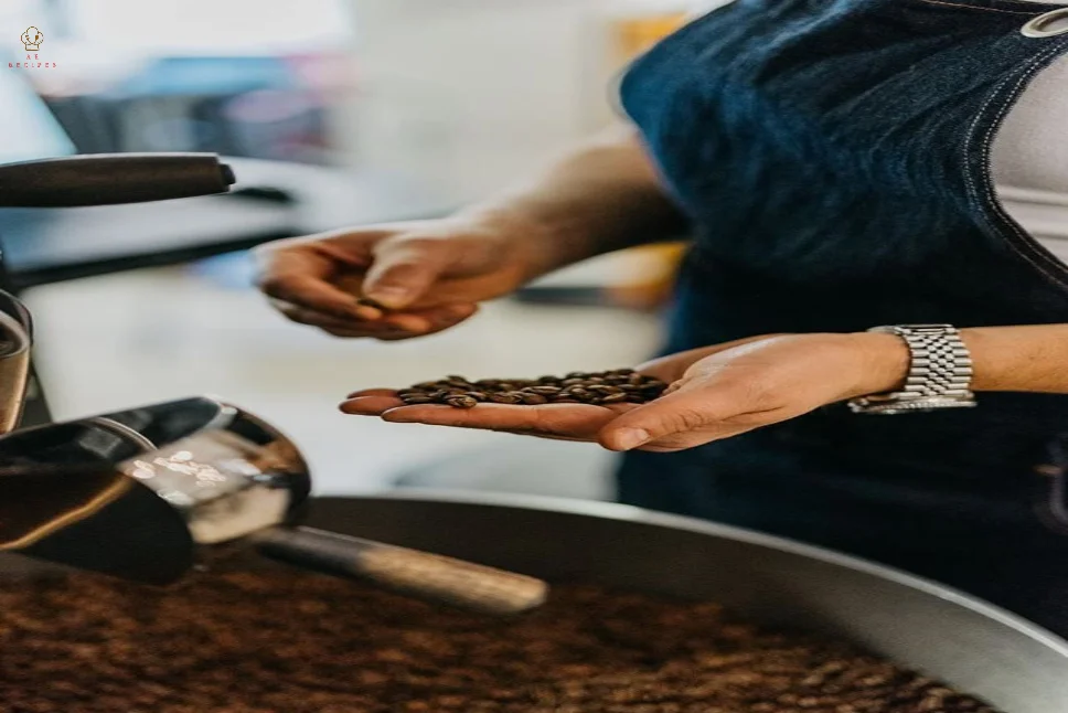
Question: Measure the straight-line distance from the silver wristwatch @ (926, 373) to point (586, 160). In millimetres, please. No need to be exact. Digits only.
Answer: 291

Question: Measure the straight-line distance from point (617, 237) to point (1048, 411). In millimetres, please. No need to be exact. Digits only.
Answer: 236

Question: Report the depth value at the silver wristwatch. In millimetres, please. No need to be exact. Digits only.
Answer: 587

